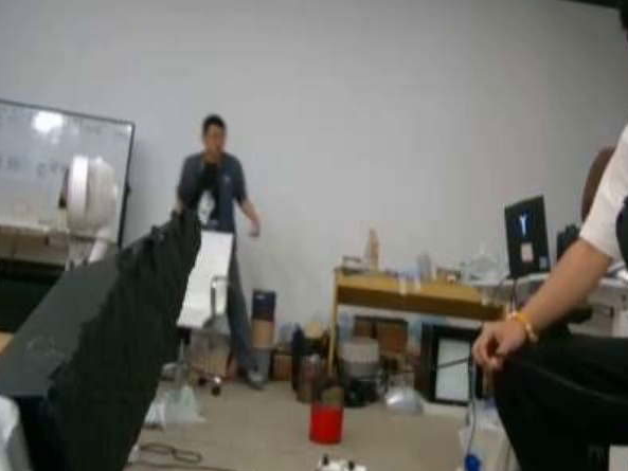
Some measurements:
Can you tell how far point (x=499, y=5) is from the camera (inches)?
Close to 206.1 in.

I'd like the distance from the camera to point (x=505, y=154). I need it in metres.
5.121 m or so.

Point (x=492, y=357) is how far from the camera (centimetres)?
108.7 cm or so.

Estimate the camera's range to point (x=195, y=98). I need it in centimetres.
Roughly 519.8 cm from the viewpoint.

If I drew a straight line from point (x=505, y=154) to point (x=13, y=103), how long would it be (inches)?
~186.7 in

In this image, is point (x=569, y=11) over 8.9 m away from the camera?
No.

